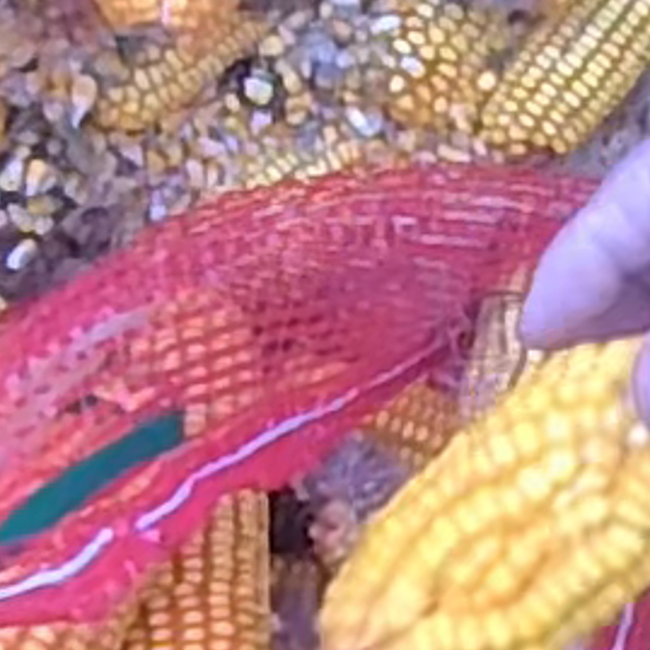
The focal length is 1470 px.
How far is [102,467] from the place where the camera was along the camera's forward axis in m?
0.333

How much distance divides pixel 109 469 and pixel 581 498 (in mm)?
119

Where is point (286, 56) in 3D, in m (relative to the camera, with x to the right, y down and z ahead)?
(-0.013, -0.093, 0.505)

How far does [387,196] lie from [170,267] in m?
0.085

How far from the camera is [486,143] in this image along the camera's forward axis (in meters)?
0.522

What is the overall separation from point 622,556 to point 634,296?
0.069 meters

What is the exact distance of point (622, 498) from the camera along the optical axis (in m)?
0.256

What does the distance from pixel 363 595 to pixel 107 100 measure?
0.848 feet

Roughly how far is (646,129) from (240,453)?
23.7 cm

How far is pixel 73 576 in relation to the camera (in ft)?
0.875

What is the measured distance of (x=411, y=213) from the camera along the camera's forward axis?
1.727 ft

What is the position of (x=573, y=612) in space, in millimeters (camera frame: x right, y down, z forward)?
(43, 50, 259)

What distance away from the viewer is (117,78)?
480 mm

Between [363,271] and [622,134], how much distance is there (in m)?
0.110

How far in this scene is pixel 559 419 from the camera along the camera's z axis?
0.260 meters

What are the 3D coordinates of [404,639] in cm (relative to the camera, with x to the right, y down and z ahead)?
(1.4, 5.5, 26.6)

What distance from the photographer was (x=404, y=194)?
0.525 m

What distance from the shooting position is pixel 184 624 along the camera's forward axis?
417 mm
